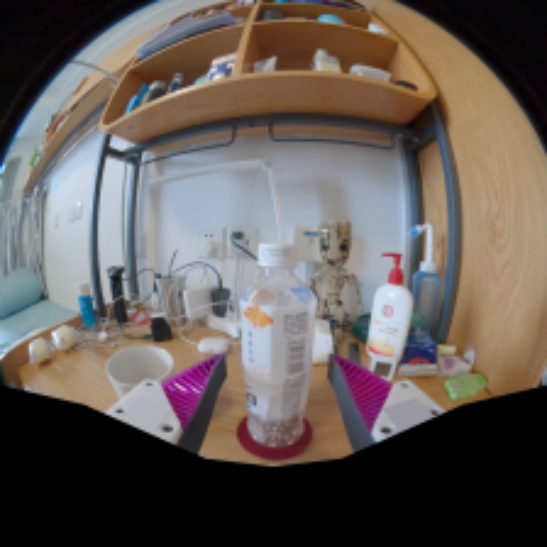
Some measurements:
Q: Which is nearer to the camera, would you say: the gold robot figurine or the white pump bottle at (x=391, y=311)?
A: the white pump bottle
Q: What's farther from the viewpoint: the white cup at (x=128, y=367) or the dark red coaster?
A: the white cup
